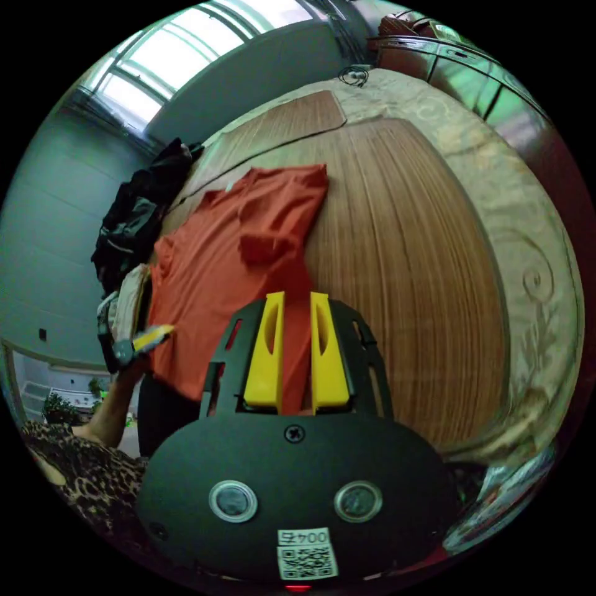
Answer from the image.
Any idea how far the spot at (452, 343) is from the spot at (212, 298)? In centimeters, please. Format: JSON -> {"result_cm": 42.6}
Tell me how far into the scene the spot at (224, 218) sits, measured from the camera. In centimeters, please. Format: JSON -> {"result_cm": 40.3}
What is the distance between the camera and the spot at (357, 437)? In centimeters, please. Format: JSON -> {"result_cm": 4.2}
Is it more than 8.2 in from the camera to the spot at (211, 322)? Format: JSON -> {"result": true}
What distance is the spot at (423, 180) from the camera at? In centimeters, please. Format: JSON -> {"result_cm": 21.7}
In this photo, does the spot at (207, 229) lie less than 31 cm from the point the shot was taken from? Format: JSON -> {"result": false}
